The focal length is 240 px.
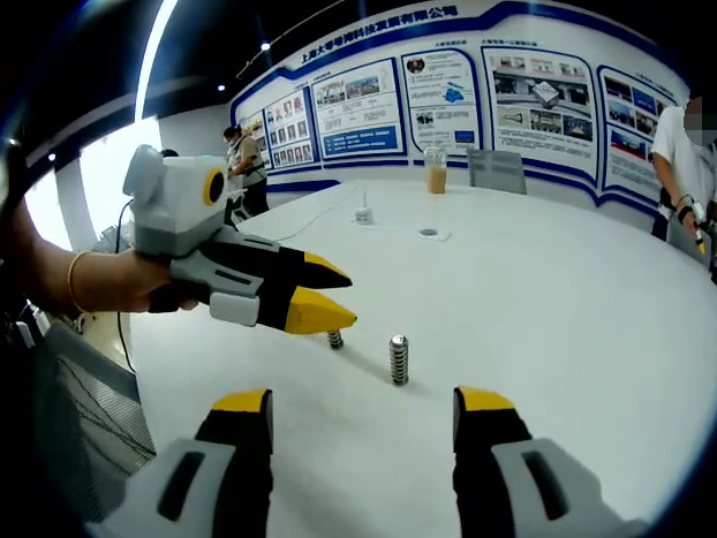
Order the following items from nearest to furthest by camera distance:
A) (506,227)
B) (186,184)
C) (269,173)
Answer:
(186,184)
(506,227)
(269,173)

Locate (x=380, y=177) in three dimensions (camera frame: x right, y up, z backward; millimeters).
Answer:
(240, 992, -2503)

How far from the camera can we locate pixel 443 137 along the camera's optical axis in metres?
1.85

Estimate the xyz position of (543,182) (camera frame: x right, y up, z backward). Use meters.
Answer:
(1.489, 0.719, -1.452)

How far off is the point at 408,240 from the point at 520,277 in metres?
0.24

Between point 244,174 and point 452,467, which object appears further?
point 244,174

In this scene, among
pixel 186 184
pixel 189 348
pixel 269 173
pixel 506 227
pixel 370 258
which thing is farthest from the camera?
pixel 269 173

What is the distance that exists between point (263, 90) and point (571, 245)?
4134mm

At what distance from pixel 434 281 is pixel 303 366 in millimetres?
219

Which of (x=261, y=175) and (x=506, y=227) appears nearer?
(x=506, y=227)

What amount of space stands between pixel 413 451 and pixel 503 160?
182.0 cm

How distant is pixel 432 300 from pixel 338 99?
9.154 ft

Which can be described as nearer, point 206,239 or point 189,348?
point 206,239

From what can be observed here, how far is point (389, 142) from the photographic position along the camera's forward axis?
7.269ft

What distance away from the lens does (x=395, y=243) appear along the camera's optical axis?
479 millimetres

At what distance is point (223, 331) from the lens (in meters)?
0.30

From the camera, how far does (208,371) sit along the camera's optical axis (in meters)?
0.24

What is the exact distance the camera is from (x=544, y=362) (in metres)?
0.18

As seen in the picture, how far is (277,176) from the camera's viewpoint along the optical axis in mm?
3651

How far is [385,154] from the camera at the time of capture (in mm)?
2320

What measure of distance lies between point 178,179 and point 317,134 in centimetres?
310.6

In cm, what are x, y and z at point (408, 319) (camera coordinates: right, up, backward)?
(6.0, -6.1, -28.4)

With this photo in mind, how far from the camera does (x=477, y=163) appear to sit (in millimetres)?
1417
